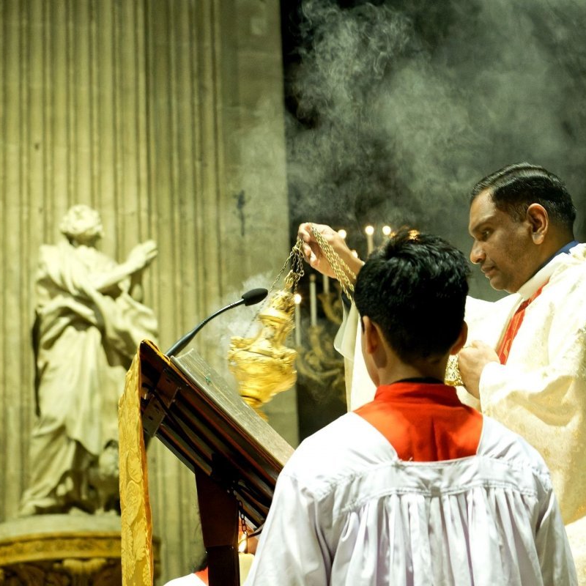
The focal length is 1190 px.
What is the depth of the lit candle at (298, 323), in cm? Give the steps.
Opposite edges: (297, 293), (297, 347)
Actual size parallel to the image plane ≈ 34.4 cm
Apparent size = 347 - 293 = 54 px
Distance = focal length · actual size / apparent size = 1190 · 34.4 / 54 = 758.1 cm
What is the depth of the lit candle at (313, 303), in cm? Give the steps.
Opposite edges: (312, 273), (313, 326)
Actual size parallel to the image plane ≈ 33.1 cm
Apparent size = √((313 - 312)² + (326 - 273)²) = 53 px
Distance = focal length · actual size / apparent size = 1190 · 33.1 / 53 = 743.2 cm
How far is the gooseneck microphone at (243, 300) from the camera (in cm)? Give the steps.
Opposite edges: (165, 353), (267, 289)
Actual size parallel to the image plane ≈ 28.6 cm
Apparent size = √((267 - 165)² + (353 - 289)²) = 120 px
Distance = focal length · actual size / apparent size = 1190 · 28.6 / 120 = 283.6 cm
